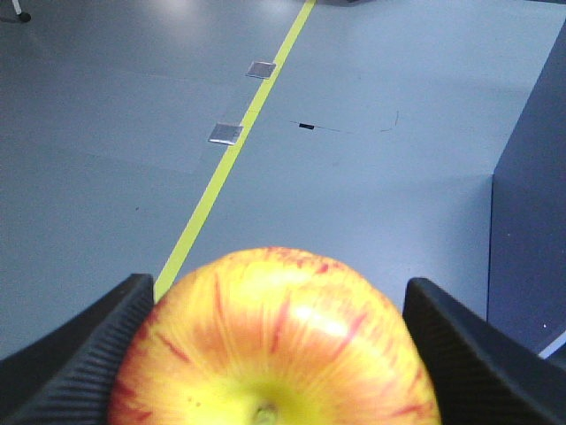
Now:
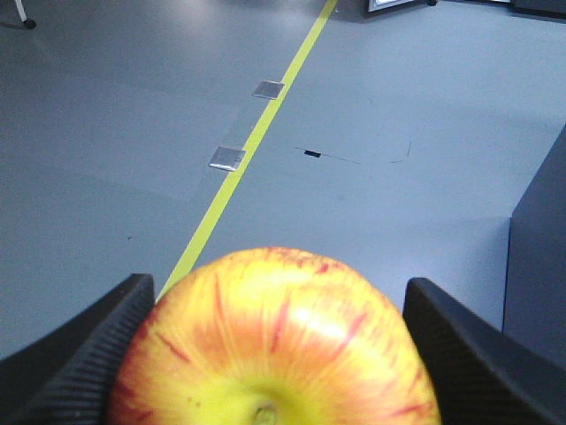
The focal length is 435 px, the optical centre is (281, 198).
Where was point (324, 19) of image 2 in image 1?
[311, 4]
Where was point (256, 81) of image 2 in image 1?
[248, 62]
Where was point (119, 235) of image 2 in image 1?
[127, 207]
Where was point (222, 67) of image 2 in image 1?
[215, 51]
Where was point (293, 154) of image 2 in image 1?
[288, 127]
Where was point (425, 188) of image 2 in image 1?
[413, 152]
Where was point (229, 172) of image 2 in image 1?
[228, 146]
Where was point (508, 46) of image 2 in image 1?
[485, 23]
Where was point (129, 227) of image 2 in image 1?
[136, 199]
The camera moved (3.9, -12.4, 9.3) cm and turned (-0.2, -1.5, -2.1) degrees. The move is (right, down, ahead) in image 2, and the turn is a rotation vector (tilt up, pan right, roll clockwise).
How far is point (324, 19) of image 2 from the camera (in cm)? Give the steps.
Match in image 1: (311, 4)
Lens distortion: small
Without the rotation = (311, 4) rotated by (0.2, 1.5, 2.1) degrees = (330, 3)
Disparity in y = 3 - 19 = -16 px
Pixels from centre = 3 - 198 = -195 px
Depth = (focal length * move down - pixels from centre * move ahead) / disparity = (435 * (-12.4) - (-195) * 9.3) / (-16) = (-5394 - (-1813.5)) / (-16) = -3580.5 / (-16) = 223.8 cm
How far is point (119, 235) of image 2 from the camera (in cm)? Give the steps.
Match in image 1: (127, 207)
Lens distortion: small
Without the rotation = (127, 207) rotated by (0.2, 1.5, 2.1) degrees = (140, 200)
Disparity in y = 200 - 235 = -35 px
Pixels from centre = 200 - 198 = 2 px
Depth = (focal length * move down - pixels from centre * move ahead) / disparity = (435 * (-12.4) - 2 * 9.3) / (-35) = (-5394 - 18.6) / (-35) = -5412.6 / (-35) = 154.6 cm
